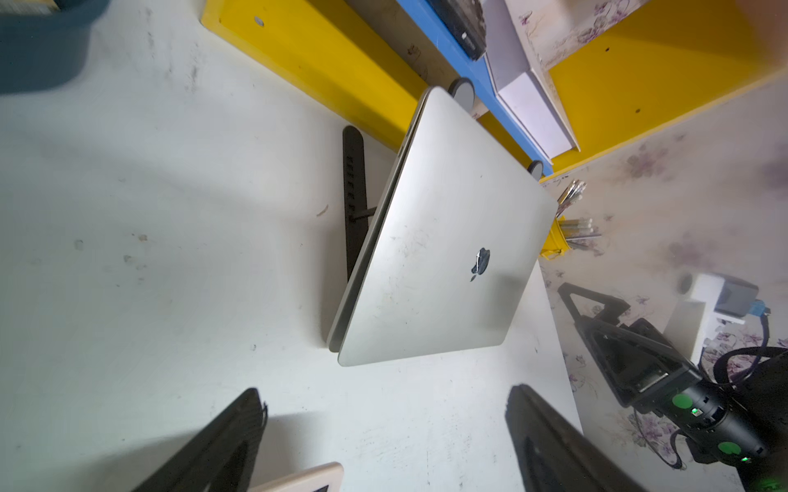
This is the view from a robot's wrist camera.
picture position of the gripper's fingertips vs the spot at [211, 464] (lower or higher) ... higher
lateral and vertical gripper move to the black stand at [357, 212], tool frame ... 3.6 cm left, 2.3 cm down
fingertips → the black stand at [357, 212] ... 23.0 cm
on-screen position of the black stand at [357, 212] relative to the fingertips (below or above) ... above
